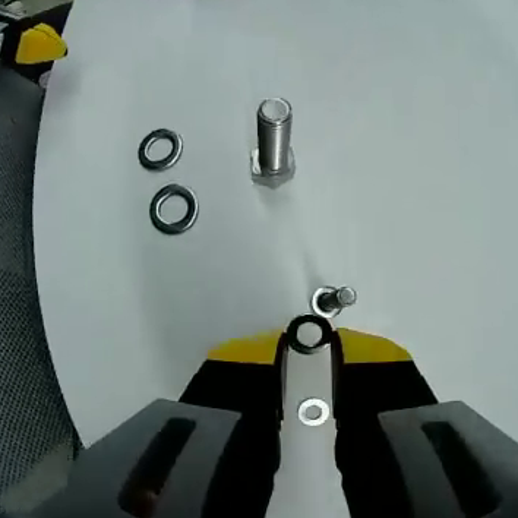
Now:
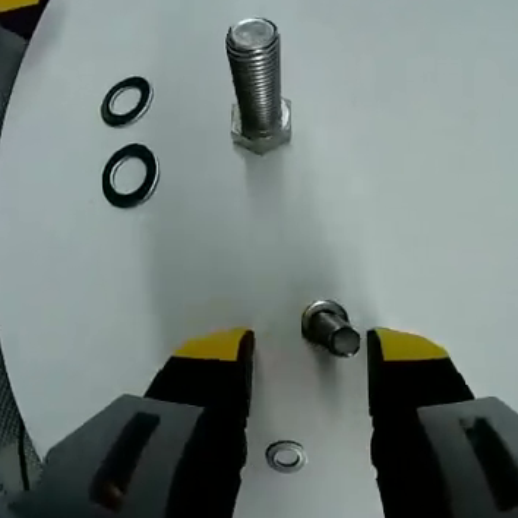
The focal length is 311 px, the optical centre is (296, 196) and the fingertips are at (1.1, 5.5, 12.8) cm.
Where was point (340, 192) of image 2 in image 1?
[332, 211]
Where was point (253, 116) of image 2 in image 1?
[271, 162]
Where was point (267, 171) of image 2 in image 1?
[279, 201]
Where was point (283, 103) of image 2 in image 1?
[287, 149]
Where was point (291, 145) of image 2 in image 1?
[295, 177]
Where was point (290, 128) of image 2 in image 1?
[294, 165]
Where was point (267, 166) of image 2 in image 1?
[279, 197]
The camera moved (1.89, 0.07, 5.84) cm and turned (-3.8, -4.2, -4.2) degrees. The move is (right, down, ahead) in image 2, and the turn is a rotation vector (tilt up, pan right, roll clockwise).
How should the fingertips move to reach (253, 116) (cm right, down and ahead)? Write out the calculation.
In image 1: (271, 162)
Lens distortion: small
With the camera's turn undone = (271, 162) rotated by (3.8, 4.2, 4.2) degrees = (297, 140)
Disparity in x = 297 - 253 = 44 px
Pixels from centre = 297 - 296 = 1 px
Depth = (focal length · move right - pixels from centre · move ahead) / disparity = (311 · 1.89 - 1 · 5.84) / 44 = (587.79 - 5.84) / 44 = 581.95 / 44 = 13.2 cm
Right of the camera = (x - centre x) · depth / focal length = (253 - 296) · 13.2 / 311 = -1.8 cm
Down from the camera = (y - centre y) · depth / focal length = (116 - 196) · 13.2 / 311 = -3.4 cm
From the fingertips = (right, down, depth) - fingertips = (-1.8, -3.4, 13.2) - (1.1, 5.5, 12.8) = (-2.9, -8.9, 0.4) cm
Would closing now pinch that exact spot? no
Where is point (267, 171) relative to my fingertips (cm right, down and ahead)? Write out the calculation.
In image 1: (279, 201)
Lens distortion: small
With the camera's turn undone = (279, 201) rotated by (3.8, 4.2, 4.2) degrees = (302, 180)
Disparity in x = 302 - 267 = 35 px
Pixels from centre = 302 - 296 = 6 px
Depth = (focal length · move right - pixels from centre · move ahead) / disparity = (311 · 1.89 - 6 · 5.84) / 35 = (587.79 - 35.04) / 35 = 552.75 / 35 = 15.8 cm
Right of the camera = (x - centre x) · depth / focal length = (267 - 296) · 15.8 / 311 = -1.5 cm
Down from the camera = (y - centre y) · depth / focal length = (171 - 196) · 15.8 / 311 = -1.3 cm
From the fingertips = (right, down, depth) - fingertips = (-1.5, -1.3, 15.8) - (1.1, 5.5, 12.8) = (-2.6, -6.8, 3.0) cm
Would closing now pinch that exact spot? no
